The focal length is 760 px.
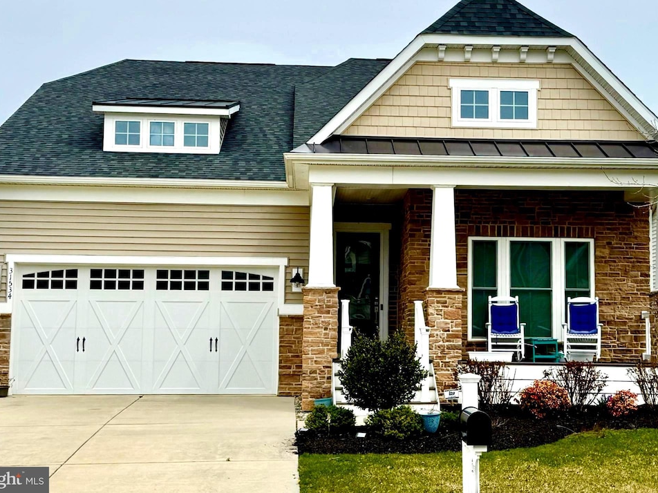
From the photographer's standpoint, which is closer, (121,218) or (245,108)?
(121,218)

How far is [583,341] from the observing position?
1229 centimetres

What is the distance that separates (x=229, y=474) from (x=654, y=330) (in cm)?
703

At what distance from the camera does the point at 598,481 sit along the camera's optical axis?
674 centimetres

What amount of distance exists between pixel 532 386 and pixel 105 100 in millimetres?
9841

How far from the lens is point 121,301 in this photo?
13478mm

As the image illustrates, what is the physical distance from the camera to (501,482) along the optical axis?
6.63 metres

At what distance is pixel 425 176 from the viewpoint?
10980mm

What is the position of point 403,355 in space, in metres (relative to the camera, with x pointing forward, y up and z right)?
(9.02, -1.30, 0.88)

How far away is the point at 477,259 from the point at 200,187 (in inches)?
194

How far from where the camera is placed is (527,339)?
12026 millimetres

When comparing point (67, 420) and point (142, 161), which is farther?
point (142, 161)

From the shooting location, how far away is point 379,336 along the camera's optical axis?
519 inches

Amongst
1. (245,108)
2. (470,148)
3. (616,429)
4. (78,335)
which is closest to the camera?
(616,429)

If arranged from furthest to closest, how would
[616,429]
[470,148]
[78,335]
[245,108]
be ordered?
[245,108], [78,335], [470,148], [616,429]

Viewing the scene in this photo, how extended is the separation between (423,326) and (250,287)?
13.8 ft

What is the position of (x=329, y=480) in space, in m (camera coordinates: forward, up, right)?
(6.77, -2.09, 0.00)

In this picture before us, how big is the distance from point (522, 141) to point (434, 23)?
7.64 feet

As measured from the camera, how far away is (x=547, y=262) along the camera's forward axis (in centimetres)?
1247

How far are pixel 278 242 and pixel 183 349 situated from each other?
8.35ft

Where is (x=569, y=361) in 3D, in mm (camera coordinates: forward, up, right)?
(10739, -1619, 3389)

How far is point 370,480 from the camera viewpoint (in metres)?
6.74

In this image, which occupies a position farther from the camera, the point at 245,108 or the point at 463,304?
the point at 245,108
